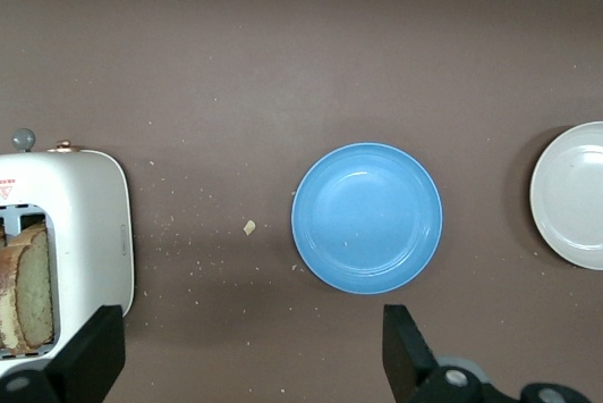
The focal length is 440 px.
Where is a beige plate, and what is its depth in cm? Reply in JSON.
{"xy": [591, 195], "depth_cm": 59.6}
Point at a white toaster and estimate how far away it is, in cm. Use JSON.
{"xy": [87, 212], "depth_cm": 45.7}
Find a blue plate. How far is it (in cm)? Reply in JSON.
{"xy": [368, 217], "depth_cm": 59.0}
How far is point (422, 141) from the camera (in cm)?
60.1
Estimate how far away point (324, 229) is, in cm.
58.8
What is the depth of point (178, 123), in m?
0.595
